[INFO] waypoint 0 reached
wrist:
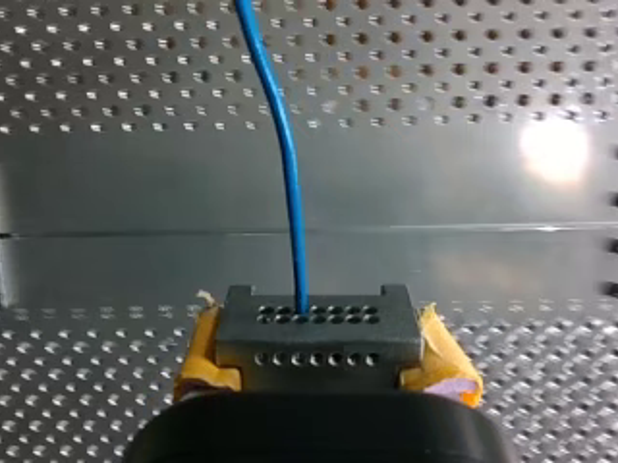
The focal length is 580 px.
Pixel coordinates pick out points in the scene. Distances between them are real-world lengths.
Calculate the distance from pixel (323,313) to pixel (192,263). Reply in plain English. 0.284 m
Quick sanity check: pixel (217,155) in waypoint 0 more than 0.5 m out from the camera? No
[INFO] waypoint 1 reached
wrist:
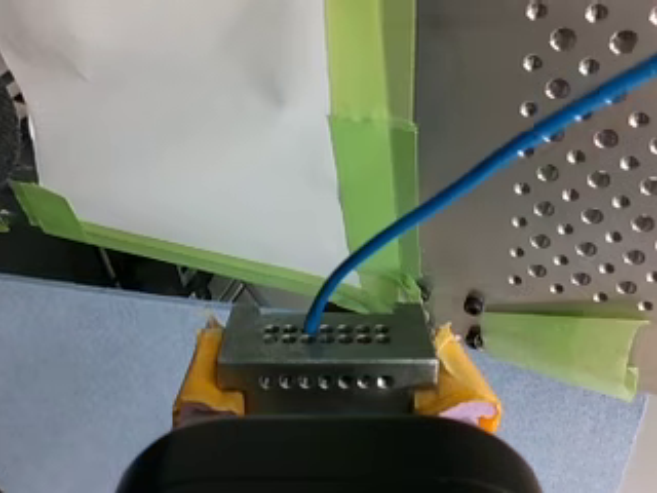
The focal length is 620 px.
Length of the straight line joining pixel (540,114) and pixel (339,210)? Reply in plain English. Roughly 0.125 m.
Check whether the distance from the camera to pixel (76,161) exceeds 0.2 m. Yes
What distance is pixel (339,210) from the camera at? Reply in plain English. Roughly 0.345 m from the viewpoint.
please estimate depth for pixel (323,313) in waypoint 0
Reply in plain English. Approximately 0.123 m.
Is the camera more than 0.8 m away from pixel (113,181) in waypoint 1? No
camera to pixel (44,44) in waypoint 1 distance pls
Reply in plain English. I'd say 0.379 m.
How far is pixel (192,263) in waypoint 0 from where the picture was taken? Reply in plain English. 0.395 m.
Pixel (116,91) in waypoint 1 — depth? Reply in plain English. Close to 0.369 m.
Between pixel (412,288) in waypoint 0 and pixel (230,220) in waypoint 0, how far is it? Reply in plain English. Somewhere around 0.131 m.
